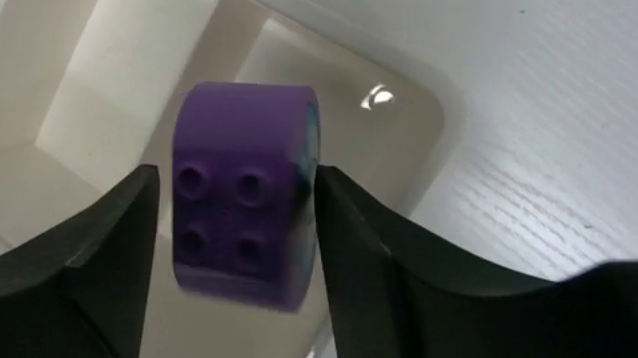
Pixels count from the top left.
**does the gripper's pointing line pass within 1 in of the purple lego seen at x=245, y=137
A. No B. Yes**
B.

